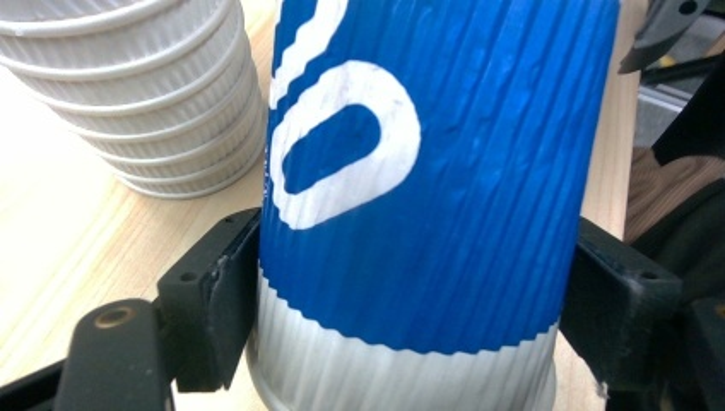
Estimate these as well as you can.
The distance from the camera to the spot at pixel (335, 396) is 63 mm.
The camera sees the spot at pixel (654, 333) at a depth of 62 mm.
Between the spot at pixel (601, 240) and the spot at pixel (335, 396), the distance is 60 mm.
The distance from the camera to the spot at pixel (146, 96) is 114 mm.
The direct distance between the spot at pixel (21, 238) and the spot at pixel (228, 53) works out to 123 mm.
Seen from the camera, the spot at pixel (76, 72) lies at a depth of 100 mm.
The 3D distance between the spot at pixel (76, 72) and the spot at pixel (146, 96) comes to 18 mm.
The z-distance from the camera to the spot at pixel (601, 240) is 75 mm.
